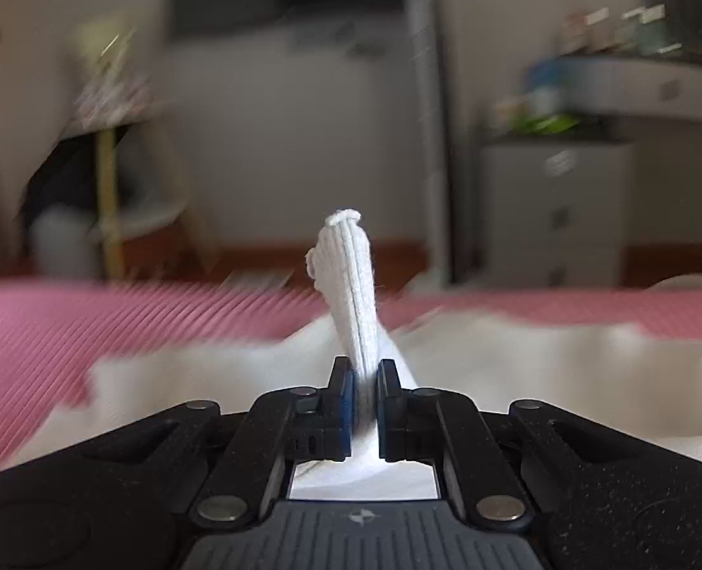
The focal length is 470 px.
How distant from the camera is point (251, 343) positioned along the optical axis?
389mm

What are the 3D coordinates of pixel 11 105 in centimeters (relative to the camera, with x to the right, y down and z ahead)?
(-181.2, -91.6, 189.0)

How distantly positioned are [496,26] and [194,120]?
1.209m

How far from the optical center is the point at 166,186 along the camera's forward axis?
1.885 metres

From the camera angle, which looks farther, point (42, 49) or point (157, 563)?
point (42, 49)

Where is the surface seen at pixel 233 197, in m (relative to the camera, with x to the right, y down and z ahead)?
(-0.485, -0.356, 1.890)

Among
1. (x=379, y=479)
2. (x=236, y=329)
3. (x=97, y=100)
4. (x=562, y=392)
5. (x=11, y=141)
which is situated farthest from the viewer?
(x=11, y=141)

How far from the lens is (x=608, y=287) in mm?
1255

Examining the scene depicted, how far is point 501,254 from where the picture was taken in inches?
50.77

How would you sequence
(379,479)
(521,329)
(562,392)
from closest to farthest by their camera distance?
(379,479), (562,392), (521,329)

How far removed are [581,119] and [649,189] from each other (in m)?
0.453

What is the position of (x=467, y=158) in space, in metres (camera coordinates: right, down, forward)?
(0.367, -0.396, 1.422)

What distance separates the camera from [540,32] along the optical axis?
1.307 meters

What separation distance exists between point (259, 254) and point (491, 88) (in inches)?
44.70

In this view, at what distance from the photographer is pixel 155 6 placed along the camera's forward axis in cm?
156.5

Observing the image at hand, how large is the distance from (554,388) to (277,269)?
5.387 feet

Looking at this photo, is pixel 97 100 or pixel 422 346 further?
pixel 97 100

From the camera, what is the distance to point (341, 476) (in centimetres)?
21.7

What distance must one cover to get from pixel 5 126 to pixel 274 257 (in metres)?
1.721

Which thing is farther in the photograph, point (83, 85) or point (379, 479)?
point (83, 85)

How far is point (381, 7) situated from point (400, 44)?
6.01 inches

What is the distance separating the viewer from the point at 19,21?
167.3 centimetres

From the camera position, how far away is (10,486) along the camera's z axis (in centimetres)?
5.3
